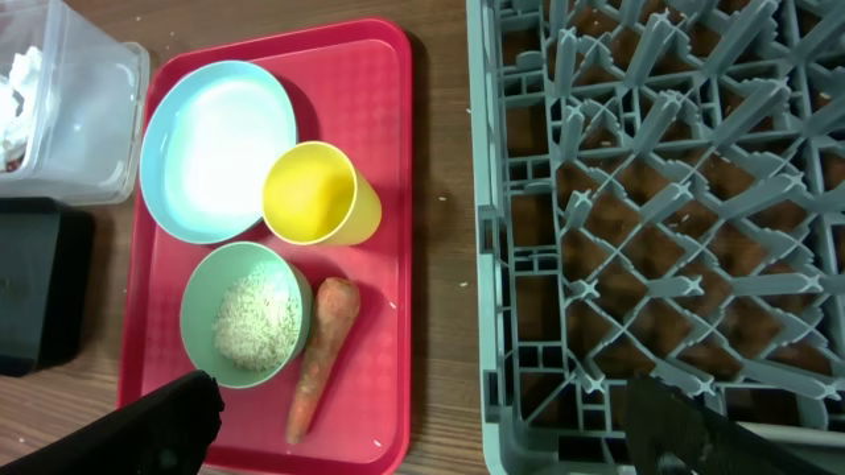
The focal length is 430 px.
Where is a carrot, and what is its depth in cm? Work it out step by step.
Pixel: (338, 297)
Edge pixels: (309, 425), (342, 280)
Apparent span = sqrt((342 - 309)^2 + (425 - 280)^2) = 149 px
Real span ≈ 12.8 cm
Depth = focal length * real span / apparent span = 430 * 12.8 / 149 = 36.9 cm
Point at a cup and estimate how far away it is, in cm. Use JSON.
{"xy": [321, 198], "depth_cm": 36.7}
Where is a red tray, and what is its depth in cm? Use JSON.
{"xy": [338, 65], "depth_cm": 41.1}
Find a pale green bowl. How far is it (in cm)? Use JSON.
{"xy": [233, 261], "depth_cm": 37.3}
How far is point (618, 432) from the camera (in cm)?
29.3
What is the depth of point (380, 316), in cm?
36.5
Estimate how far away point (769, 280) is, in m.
0.24
